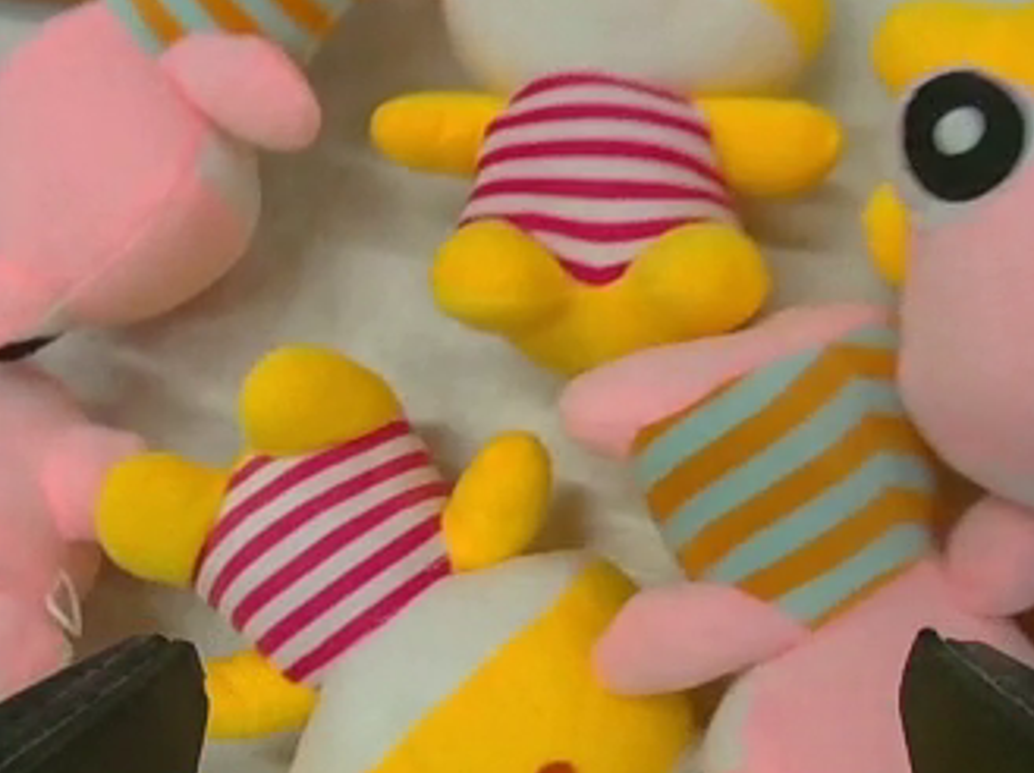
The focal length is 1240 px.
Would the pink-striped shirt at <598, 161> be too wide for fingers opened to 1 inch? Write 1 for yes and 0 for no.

1

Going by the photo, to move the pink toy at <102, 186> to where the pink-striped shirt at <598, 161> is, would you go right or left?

Right.

